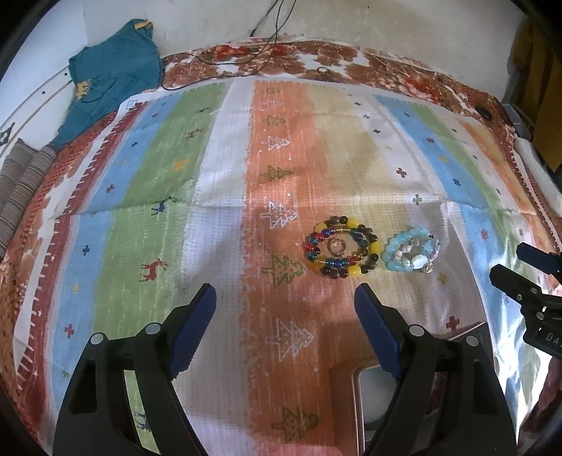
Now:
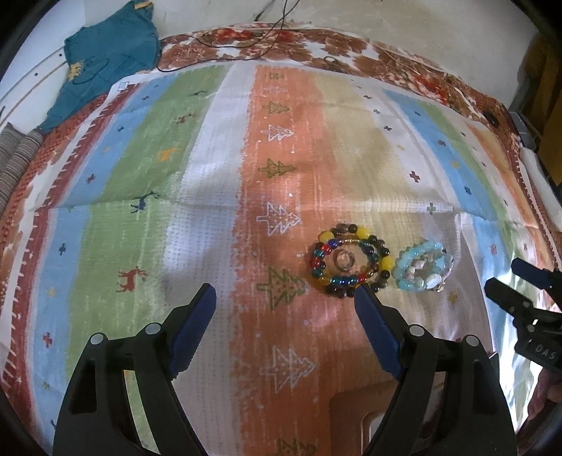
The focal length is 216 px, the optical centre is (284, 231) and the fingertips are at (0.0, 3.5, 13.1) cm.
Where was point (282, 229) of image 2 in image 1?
[282, 223]
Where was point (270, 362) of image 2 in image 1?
[274, 332]
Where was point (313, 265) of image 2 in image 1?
[309, 250]
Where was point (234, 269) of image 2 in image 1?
[243, 257]
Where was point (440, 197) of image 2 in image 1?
[426, 189]
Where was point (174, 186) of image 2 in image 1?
[189, 191]
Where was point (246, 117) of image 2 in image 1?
[247, 130]
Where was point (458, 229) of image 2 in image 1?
[445, 216]
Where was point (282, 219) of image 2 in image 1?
[282, 215]
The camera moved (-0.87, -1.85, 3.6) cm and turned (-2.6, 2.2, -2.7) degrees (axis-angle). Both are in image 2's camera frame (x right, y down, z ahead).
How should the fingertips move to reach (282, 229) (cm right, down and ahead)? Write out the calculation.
Match in image 1: (282, 223)
Lens distortion: small
Without the rotation = (282, 223) rotated by (2.6, -2.2, 2.7) degrees = (274, 213)
Shift in y = 213 − 229 = -16 px
Pixels from centre = 213 − 231 = -18 px
Depth = (focal length × move down − pixels from centre × move ahead) ÷ shift = (216 × (-1.85) − (-18) × 3.6) ÷ (-16) = (-399.6 − (-64.8)) ÷ (-16) = -334.8 ÷ (-16) = 20.9 cm
Right of the camera = (x − centre x) × depth ÷ focal length = (282 − 284) × 20.9 ÷ 216 = -0.2 cm
Down from the camera = (y − centre y) × depth ÷ focal length = (229 − 231) × 20.9 ÷ 216 = -0.2 cm
Offset = (right, down, depth) − fingertips = (-0.2, -0.2, 20.9) − (0.0, 3.5, 13.1) = (-0.2, -3.7, 7.8) cm
Is that point where the fingertips would close? no
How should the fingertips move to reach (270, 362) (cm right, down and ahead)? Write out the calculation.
Match in image 1: (274, 332)
Lens distortion: too large to triangulate
Depth by eye ≈ 14.0 cm
Right of the camera ≈ -1.1 cm
Down from the camera ≈ 9.8 cm
Offset = (right, down, depth) − fingertips = (-1.1, 9.8, 14.0) − (0.0, 3.5, 13.1) = (-1.1, 6.3, 0.9) cm
Is that point where the fingertips would close? no
